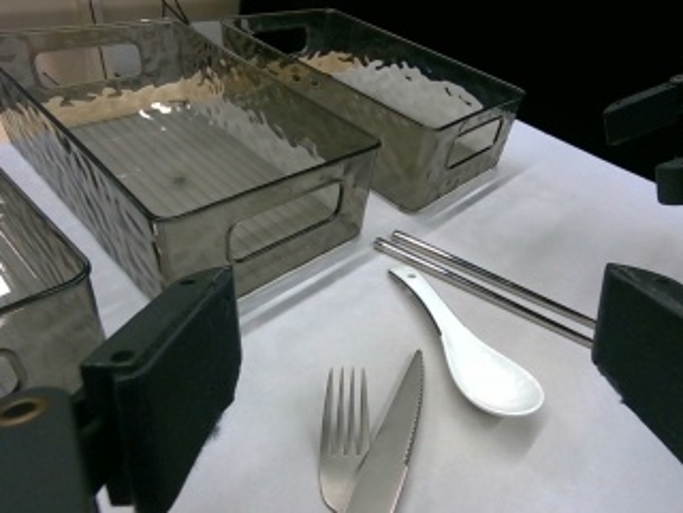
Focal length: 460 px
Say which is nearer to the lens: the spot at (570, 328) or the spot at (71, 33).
The spot at (570, 328), I think.
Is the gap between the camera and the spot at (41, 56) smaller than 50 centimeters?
yes
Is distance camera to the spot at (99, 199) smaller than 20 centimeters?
no
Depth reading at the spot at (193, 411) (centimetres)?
The camera is 7.8 centimeters from the spot at (193, 411).
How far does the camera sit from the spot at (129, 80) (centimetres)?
I'd say 42.7 centimeters.
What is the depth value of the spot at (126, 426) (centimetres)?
Depth: 6.4 centimeters.
